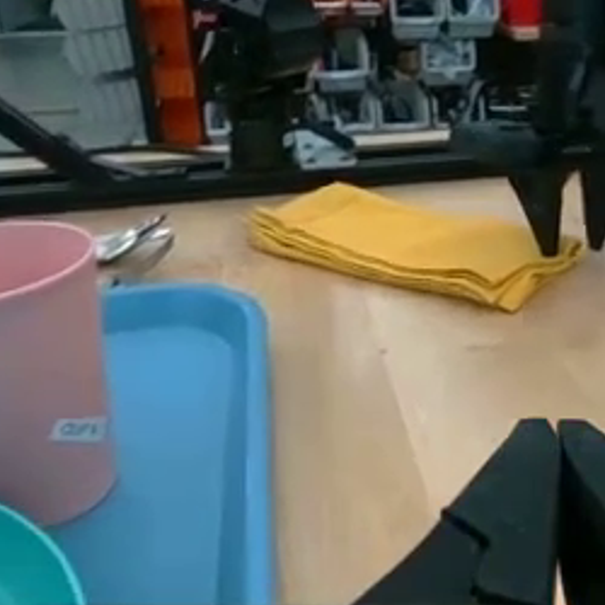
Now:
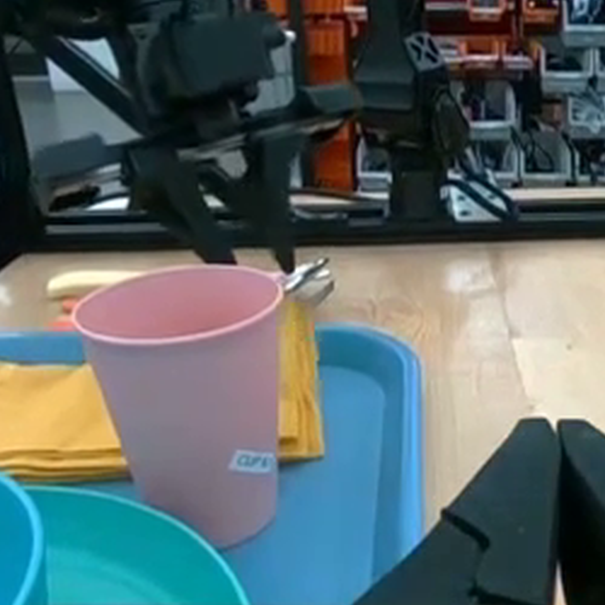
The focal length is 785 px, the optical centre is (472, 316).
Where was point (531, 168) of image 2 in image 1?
[389, 118]
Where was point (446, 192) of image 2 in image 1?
[290, 140]
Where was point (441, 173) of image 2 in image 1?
[283, 120]
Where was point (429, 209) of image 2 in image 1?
[273, 158]
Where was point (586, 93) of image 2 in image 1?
[439, 38]
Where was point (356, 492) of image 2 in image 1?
[203, 454]
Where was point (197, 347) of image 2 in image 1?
out of view
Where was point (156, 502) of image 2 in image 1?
out of view
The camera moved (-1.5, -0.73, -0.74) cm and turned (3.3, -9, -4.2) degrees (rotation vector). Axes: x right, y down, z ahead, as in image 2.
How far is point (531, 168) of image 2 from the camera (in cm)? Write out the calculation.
Same point in image 1: (389, 118)
Lens distortion: small
With the camera's turn undone = (389, 118) rotated by (-3.3, 9, 4.2) degrees = (526, 165)
Disparity in x = 526 - 531 = -5 px, too small to triangulate
Depth ≈ 217.2 cm
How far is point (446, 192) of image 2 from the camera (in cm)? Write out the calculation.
Same point in image 1: (290, 140)
Lens distortion: small
With the camera's turn undone = (290, 140) rotated by (-3.3, 9, 4.2) degrees = (429, 182)
Disparity in x = 429 - 446 = -17 px
Pixels from centre = 429 - 472 = -43 px
Depth = (focal length × move right - pixels from centre × move ahead) / disparity = (785 × (-1.5) - (-43) × (-0.74)) / (-17) = (-1177.5 - 31.82) / (-17) = -1209.32 / (-17) = 71.1 cm
